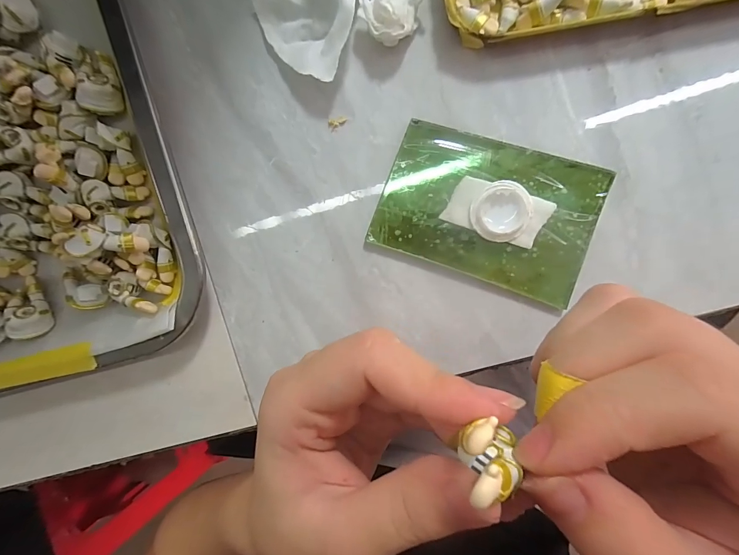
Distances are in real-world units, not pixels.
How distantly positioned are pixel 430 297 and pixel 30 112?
225mm

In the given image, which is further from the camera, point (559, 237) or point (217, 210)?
point (217, 210)

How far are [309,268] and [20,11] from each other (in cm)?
19.0

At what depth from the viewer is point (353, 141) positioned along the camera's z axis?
0.578 ft

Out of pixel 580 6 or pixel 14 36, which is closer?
pixel 580 6

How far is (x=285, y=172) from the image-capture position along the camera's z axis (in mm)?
180

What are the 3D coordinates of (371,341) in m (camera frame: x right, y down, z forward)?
(0.001, 0.018, 0.098)

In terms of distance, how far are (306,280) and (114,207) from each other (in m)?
0.11

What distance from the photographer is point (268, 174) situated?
0.18 meters

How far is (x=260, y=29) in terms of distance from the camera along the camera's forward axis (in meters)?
0.17

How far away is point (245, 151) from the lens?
7.09 inches

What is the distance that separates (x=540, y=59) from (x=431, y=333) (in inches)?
5.68

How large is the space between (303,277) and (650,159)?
0.18 metres

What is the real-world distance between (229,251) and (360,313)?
3.10 inches

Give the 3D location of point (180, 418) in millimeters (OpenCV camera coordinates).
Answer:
(-113, 84, 204)

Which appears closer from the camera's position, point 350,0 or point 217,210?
point 350,0

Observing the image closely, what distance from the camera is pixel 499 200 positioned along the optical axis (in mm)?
162

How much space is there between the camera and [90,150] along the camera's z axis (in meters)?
0.17

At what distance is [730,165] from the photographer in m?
0.16

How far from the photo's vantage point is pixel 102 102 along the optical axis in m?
0.17

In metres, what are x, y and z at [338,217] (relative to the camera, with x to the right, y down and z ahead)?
(-0.016, -0.032, 0.181)
